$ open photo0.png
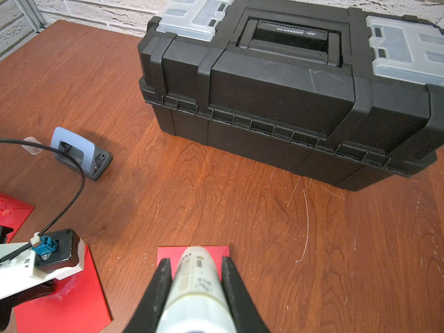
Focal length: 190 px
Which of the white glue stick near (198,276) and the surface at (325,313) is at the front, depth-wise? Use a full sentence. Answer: Between the white glue stick near (198,276) and the surface at (325,313), the one that comes first in depth is the white glue stick near (198,276).
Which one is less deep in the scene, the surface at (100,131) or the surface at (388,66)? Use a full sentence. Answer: Between the surface at (100,131) and the surface at (388,66), the one more in the foreground is the surface at (388,66).
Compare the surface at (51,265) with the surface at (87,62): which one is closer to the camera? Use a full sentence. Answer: From the camera's viewpoint, the closer of the surface at (51,265) and the surface at (87,62) is the surface at (51,265).
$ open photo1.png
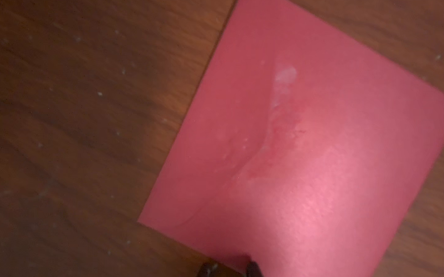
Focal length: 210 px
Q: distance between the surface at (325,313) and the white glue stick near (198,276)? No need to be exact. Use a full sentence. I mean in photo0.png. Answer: In the real scene, the surface at (325,313) and the white glue stick near (198,276) are separated by 0.29 metres, point to point.
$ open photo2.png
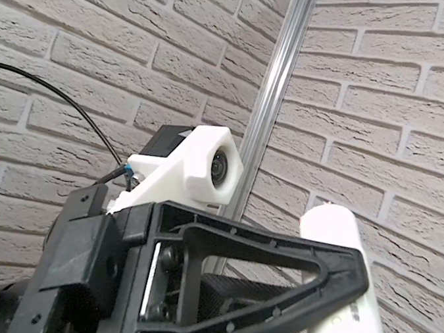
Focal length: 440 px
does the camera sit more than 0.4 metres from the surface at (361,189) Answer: yes
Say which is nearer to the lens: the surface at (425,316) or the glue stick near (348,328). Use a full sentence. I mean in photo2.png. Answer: Measured from the camera, the closer of the surface at (425,316) and the glue stick near (348,328) is the glue stick near (348,328).
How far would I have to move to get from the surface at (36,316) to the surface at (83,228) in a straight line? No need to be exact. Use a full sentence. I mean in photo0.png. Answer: distance from the surface at (36,316) to the surface at (83,228) is roughly 0.11 metres
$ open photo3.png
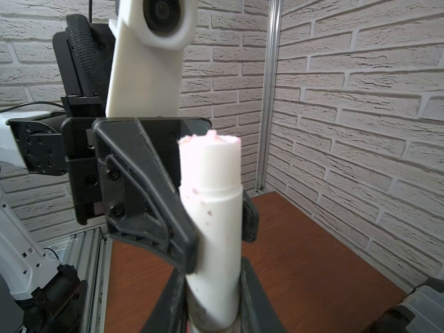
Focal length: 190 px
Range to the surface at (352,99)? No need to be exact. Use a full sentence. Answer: The photo places the surface at (352,99) at a depth of 0.56 metres.
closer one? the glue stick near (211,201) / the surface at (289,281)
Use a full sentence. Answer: Looking at the glue stick near (211,201) and the surface at (289,281), the camera sits closer to the glue stick near (211,201).
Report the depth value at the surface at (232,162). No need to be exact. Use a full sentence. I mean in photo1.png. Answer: The camera sees the surface at (232,162) at a depth of 0.09 metres.
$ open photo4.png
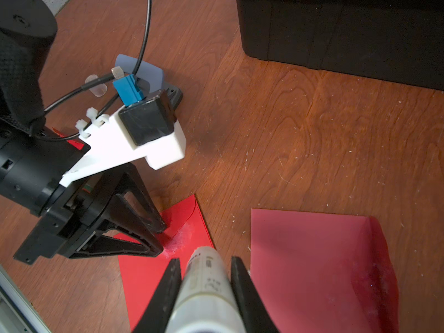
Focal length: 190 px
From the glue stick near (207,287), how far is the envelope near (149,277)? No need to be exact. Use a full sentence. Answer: A string stretched from the glue stick near (207,287) to the envelope near (149,277) would measure 0.17 metres.
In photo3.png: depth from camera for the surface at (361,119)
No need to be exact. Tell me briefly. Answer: The scene depth at the surface at (361,119) is 0.54 metres.
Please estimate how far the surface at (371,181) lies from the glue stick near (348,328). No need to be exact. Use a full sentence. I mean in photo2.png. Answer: A string stretched from the surface at (371,181) to the glue stick near (348,328) would measure 0.60 metres.
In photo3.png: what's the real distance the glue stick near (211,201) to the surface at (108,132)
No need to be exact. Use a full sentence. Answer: Between the glue stick near (211,201) and the surface at (108,132), the distance is 0.07 metres.
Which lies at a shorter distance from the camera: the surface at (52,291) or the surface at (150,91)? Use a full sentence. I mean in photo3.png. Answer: Of the surface at (52,291) and the surface at (150,91), the lower depth value goes to the surface at (150,91).
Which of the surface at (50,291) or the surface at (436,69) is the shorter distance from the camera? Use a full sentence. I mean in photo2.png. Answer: In the depth comparison of the surface at (50,291) and the surface at (436,69), the closer one is the surface at (50,291).
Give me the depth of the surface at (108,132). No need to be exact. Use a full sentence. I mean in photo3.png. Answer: Seen from the camera, the surface at (108,132) lies at a depth of 0.09 metres.
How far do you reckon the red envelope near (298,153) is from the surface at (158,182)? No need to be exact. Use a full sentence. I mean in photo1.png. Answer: As the crow flies, the red envelope near (298,153) to the surface at (158,182) is 0.07 metres.
